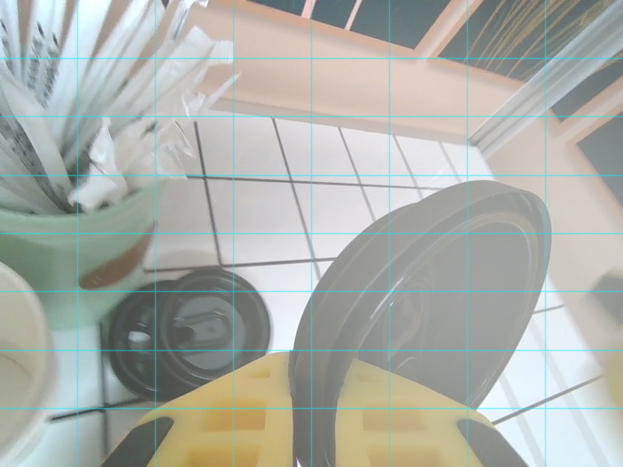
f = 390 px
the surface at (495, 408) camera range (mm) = 412
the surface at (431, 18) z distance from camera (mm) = 464
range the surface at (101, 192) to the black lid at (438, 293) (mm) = 131
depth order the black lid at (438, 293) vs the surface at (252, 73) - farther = surface at (252, 73)
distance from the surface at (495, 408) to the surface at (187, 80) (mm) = 437
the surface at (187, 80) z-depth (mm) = 161
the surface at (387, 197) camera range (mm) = 507
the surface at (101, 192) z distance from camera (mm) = 152
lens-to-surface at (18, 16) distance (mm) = 176
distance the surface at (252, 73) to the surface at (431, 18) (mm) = 228
